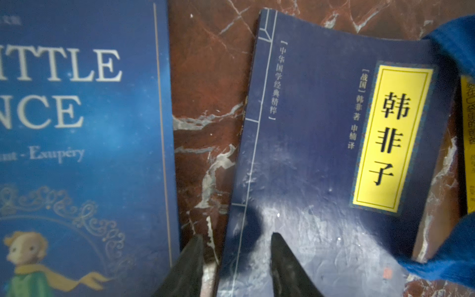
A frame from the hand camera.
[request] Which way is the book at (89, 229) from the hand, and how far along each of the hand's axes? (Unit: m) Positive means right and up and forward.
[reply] (-0.067, 0.022, -0.010)
